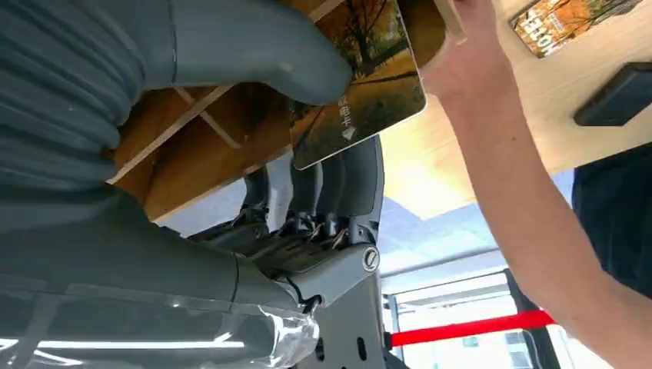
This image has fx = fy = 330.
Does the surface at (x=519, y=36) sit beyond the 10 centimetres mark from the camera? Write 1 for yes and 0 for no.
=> 1
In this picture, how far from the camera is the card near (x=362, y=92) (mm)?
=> 105 millimetres.
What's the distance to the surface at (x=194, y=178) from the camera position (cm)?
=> I'd estimate 17.1 centimetres.
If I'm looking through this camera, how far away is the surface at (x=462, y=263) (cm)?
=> It's about 292.4 centimetres away.
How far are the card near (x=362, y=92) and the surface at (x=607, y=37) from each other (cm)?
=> They're about 27.8 centimetres apart.
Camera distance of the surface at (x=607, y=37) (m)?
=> Around 0.262 metres.
